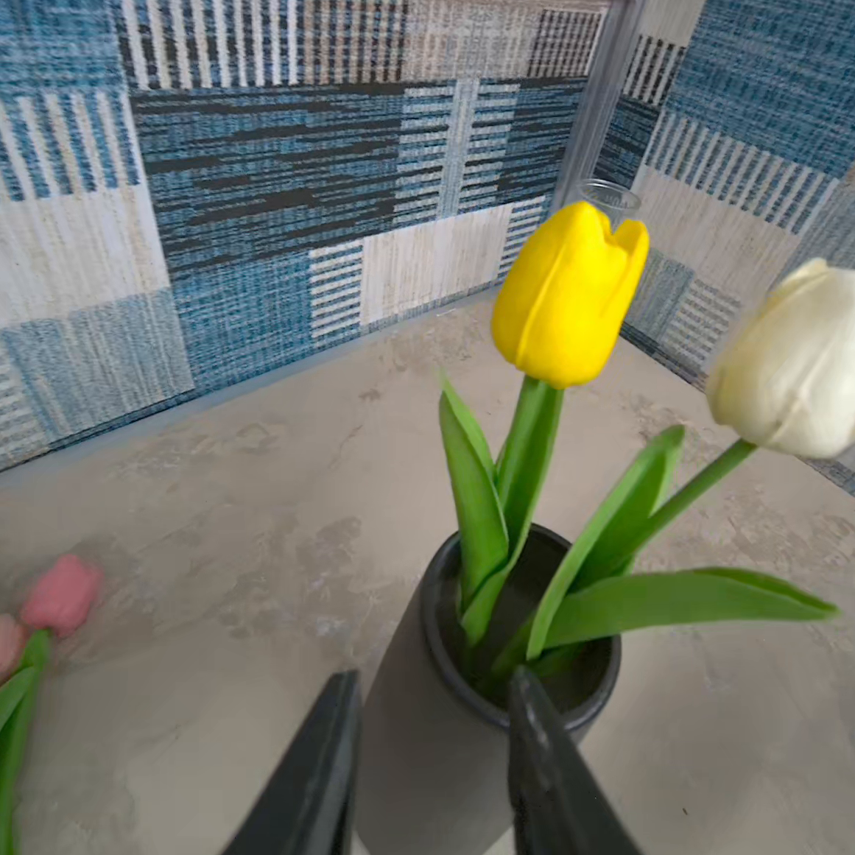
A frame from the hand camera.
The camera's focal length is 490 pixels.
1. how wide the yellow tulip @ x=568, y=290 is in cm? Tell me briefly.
Measured across, the yellow tulip @ x=568, y=290 comes to 3.1 centimeters.
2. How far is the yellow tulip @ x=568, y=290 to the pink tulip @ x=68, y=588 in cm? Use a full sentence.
The 3D distance between the yellow tulip @ x=568, y=290 and the pink tulip @ x=68, y=588 comes to 36.9 centimeters.
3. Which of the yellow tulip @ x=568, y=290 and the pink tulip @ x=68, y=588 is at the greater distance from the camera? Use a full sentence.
Of the yellow tulip @ x=568, y=290 and the pink tulip @ x=68, y=588, the one sitting further away is the pink tulip.
